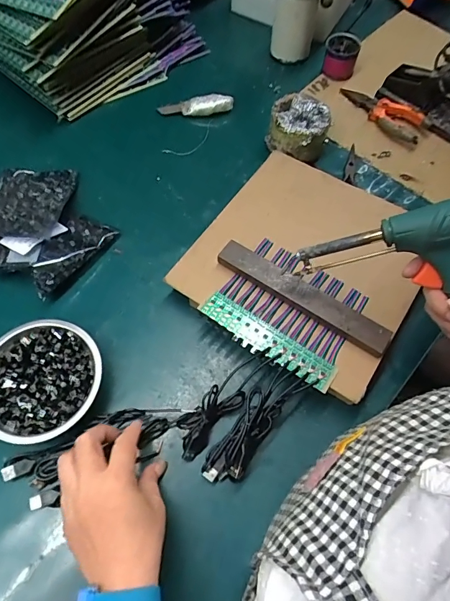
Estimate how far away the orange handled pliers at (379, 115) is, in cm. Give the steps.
Opposite edges: (340, 89), (419, 128)
Actual size across the view ~ 14.3 cm
Size in pixels = sqrt((419 - 340)**2 + (128 - 89)**2) = 88 px
Focal length ~ 400 px
Distance from the camera = focal length * actual size / size in pixels = 400 * 14.3 / 88 = 65.0 cm
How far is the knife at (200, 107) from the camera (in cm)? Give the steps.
Opposite edges: (159, 113), (233, 99)
Actual size across the view ~ 12.3 cm
Size in pixels = sqrt((233 - 159)**2 + (113 - 99)**2) = 75 px
Distance from the camera = focal length * actual size / size in pixels = 400 * 12.3 / 75 = 65.6 cm
